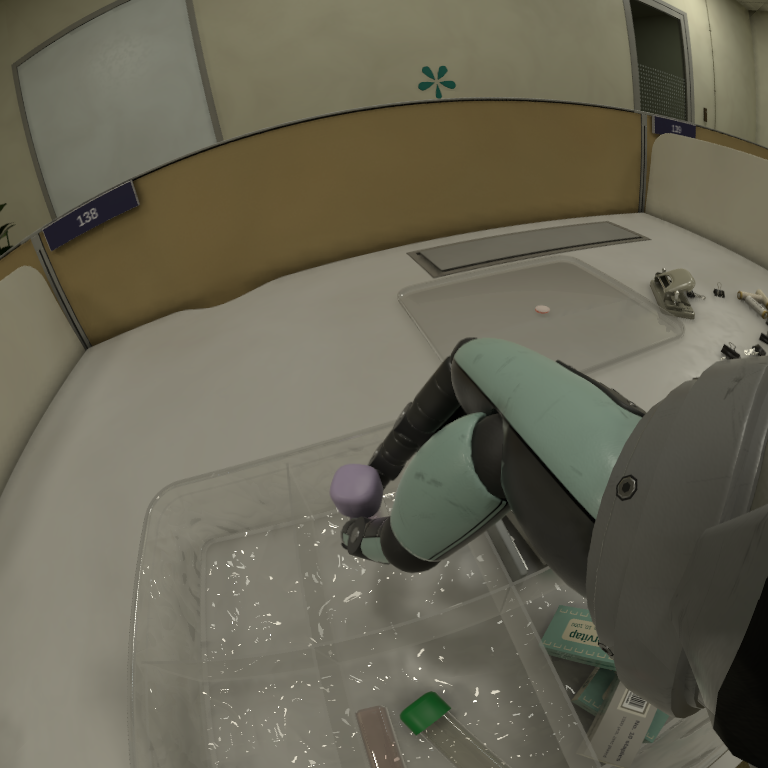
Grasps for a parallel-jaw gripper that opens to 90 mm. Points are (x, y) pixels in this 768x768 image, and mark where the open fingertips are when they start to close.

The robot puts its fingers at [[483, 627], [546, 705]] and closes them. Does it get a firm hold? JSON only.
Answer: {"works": false, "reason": "misses"}

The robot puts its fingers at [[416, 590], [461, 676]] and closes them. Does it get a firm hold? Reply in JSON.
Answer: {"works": false, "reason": "misses"}

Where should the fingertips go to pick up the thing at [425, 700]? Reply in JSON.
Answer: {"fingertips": [[403, 688], [449, 737]]}

